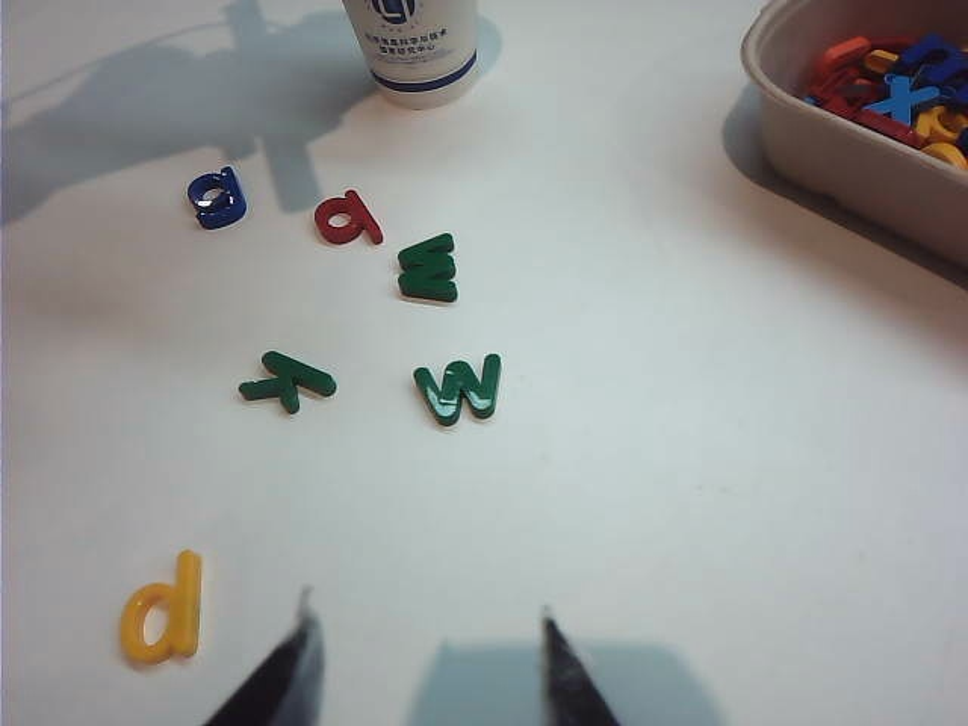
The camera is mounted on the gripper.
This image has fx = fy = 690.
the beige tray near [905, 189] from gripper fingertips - 233 millimeters
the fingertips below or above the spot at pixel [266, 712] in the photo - above
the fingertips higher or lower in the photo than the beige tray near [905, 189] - lower
